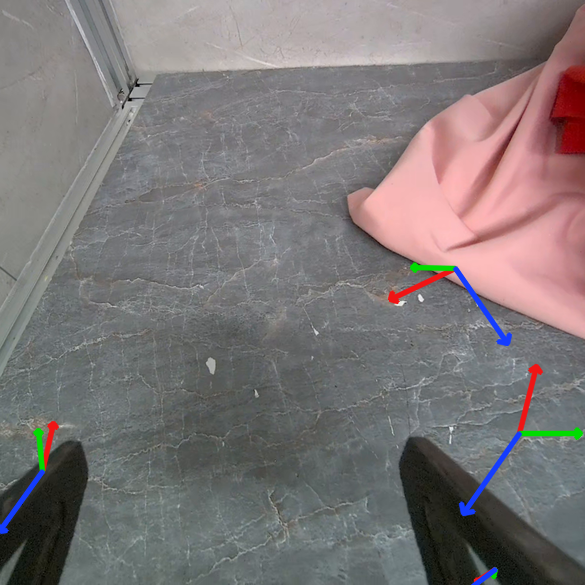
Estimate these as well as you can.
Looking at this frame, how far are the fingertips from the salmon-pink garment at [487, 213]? 8.8 inches
